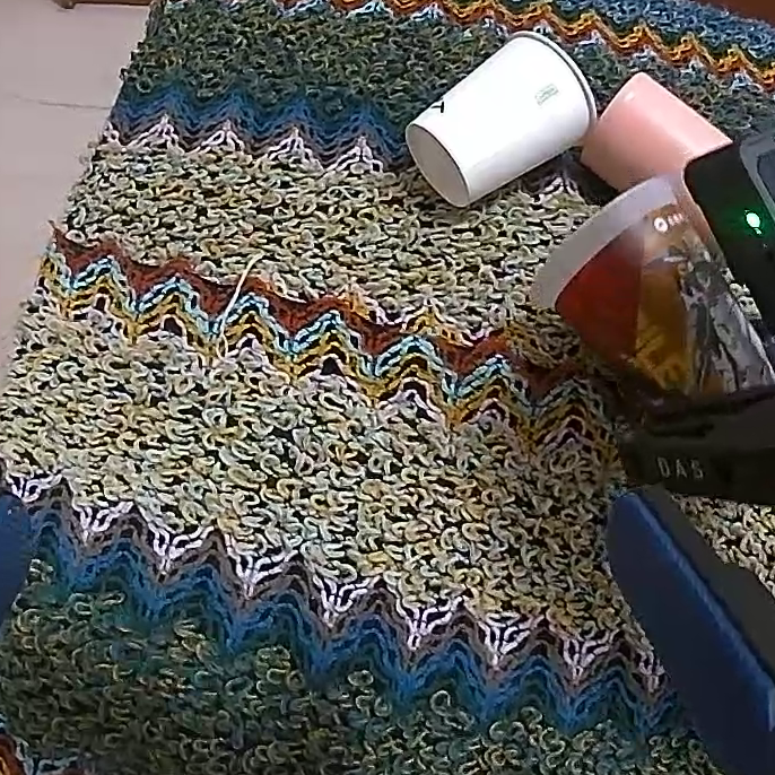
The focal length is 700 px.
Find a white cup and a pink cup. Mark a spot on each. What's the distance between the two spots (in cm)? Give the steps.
White cup: pixel (521, 107), depth ≈ 33.2 cm
Pink cup: pixel (646, 132), depth ≈ 32.7 cm
Offset across the image ≈ 6.9 cm
Depth offset = 33.2 - 32.7 = 0.5 cm
Total distance = sqrt(offset across the image^2 + depth offset^2) = sqrt(6.9^2 + 0.5^2) = 6.9 cm
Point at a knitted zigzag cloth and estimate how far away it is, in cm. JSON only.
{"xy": [320, 708], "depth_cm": 26.6}
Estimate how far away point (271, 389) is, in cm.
33.6
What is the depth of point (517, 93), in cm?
33.2
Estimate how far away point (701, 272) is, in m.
0.255
